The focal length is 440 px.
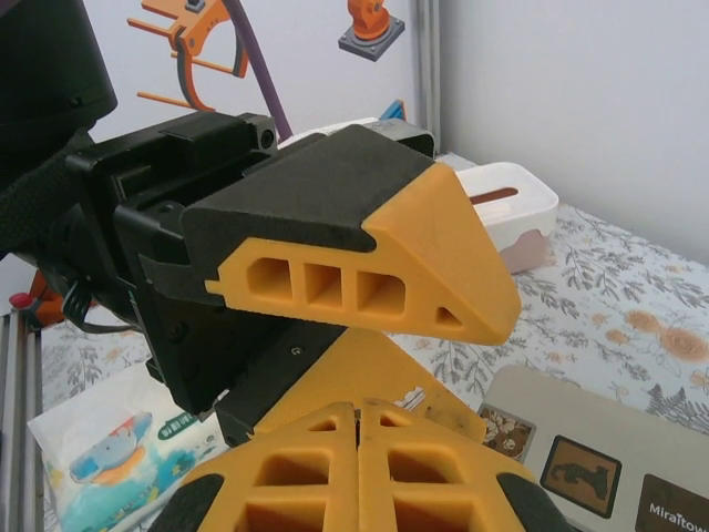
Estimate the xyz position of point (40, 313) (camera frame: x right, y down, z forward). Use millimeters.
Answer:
(-459, 70, 630)

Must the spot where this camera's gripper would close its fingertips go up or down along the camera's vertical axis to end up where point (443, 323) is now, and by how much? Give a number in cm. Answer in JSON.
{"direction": "up", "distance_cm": 2.3}

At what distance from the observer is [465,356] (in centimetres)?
45.0

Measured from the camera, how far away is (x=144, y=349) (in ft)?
1.71

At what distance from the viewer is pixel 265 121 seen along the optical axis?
0.428 ft

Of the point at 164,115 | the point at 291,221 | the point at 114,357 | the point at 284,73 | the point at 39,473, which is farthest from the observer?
the point at 284,73

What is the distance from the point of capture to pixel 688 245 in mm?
552

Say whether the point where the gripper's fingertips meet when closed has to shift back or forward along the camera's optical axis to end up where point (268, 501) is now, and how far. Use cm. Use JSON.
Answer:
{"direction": "back", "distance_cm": 3.4}

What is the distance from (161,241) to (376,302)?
4.6 cm

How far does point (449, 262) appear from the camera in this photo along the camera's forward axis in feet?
0.27

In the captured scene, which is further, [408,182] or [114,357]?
[114,357]

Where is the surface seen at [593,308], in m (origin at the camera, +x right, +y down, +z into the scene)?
(0.260, 0.048, 0.475)

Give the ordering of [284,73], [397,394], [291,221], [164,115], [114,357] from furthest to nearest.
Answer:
[284,73] > [164,115] > [114,357] > [397,394] > [291,221]

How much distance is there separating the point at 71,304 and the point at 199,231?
0.281ft

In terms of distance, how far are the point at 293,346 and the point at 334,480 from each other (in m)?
0.09

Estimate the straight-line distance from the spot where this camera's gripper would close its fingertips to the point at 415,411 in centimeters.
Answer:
3.9

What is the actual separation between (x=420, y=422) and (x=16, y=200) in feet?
0.47

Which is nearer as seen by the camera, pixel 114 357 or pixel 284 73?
pixel 114 357

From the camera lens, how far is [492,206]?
0.50 meters

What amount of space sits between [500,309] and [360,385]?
61 millimetres

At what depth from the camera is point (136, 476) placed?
34.2cm

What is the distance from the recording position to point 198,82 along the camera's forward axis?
0.60 meters

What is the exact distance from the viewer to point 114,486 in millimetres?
336

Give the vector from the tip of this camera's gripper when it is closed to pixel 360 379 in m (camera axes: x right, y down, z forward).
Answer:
(0.001, 0.002, 0.043)

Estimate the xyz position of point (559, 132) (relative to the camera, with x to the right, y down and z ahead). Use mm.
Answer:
(306, -198, 649)

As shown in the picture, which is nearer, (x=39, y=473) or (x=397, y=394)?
(x=397, y=394)

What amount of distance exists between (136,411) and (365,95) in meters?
0.60
